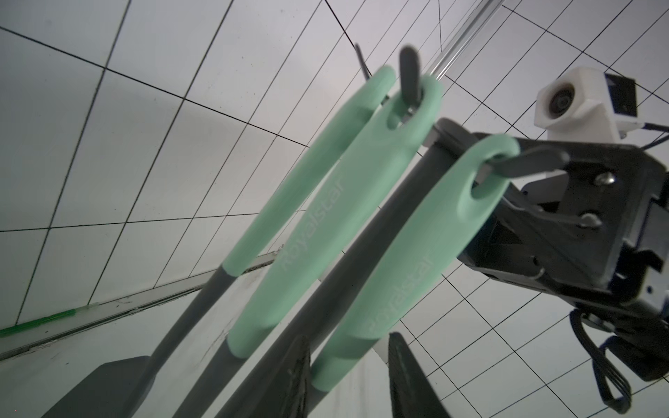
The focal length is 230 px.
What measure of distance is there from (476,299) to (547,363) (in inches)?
6.77

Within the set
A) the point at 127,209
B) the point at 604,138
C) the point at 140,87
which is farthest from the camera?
the point at 127,209

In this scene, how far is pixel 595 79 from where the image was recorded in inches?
6.09

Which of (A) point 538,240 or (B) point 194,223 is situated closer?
(A) point 538,240

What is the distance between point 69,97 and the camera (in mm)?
177

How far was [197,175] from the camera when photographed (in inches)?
12.05

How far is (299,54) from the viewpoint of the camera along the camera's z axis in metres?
0.284

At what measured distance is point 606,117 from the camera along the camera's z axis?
0.493 feet

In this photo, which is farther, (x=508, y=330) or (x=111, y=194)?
(x=508, y=330)

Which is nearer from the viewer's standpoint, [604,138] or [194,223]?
[604,138]

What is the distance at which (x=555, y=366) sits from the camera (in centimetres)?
48.4

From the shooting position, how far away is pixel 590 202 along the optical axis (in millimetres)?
113

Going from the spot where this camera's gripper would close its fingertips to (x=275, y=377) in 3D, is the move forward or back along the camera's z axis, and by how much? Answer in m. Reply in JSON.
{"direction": "back", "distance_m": 0.022}

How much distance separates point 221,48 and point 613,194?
30.2 centimetres

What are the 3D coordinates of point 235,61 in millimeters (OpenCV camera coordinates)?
(-114, -143, 240)

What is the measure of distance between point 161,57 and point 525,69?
0.619 meters

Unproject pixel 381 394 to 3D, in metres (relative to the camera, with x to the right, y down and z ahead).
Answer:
(0.077, 0.384, 0.521)

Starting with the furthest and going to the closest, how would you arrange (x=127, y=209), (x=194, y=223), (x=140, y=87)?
(x=194, y=223)
(x=127, y=209)
(x=140, y=87)

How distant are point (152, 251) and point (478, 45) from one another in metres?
0.719

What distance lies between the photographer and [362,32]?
0.325 metres

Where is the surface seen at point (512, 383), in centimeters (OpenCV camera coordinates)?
(36.5, 35.7, 51.5)

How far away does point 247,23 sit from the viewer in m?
0.224

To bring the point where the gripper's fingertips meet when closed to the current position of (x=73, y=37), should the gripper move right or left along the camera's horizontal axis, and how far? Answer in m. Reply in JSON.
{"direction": "left", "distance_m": 0.184}

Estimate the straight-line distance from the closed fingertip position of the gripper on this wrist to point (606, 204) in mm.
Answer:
133

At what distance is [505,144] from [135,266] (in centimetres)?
45.3

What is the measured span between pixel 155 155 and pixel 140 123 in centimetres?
3.9

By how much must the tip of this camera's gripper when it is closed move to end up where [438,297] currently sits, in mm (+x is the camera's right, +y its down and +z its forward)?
(222, 147, 475)
